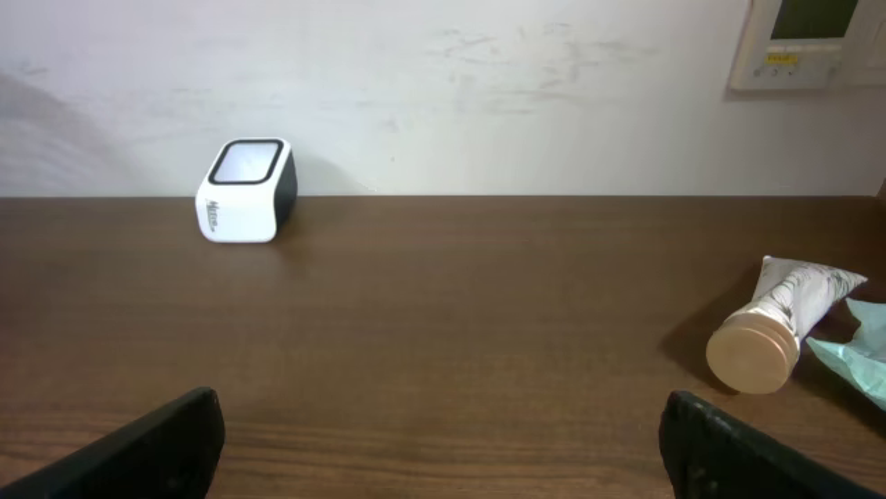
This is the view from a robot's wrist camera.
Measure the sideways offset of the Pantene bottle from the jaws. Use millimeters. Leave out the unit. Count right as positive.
204
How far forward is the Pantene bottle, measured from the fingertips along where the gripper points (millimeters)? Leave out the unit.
167
